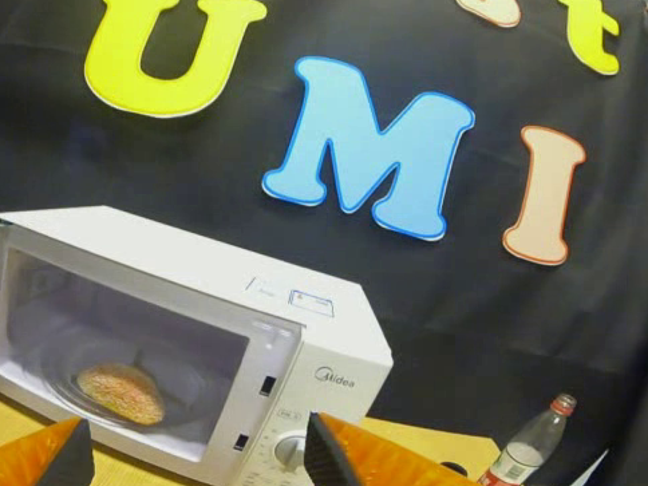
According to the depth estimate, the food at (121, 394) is forty centimetres from the camera.
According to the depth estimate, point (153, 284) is thirty-four centimetres from the camera.
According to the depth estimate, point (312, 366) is thirty-two centimetres from the camera.
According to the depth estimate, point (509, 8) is seventy-seven centimetres from the camera.
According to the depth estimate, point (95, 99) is sixty-nine centimetres from the camera.
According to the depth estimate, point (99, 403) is thirty-nine centimetres from the camera.
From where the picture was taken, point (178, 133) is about seventy-two centimetres away.
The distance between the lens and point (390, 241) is seventy-seven centimetres.
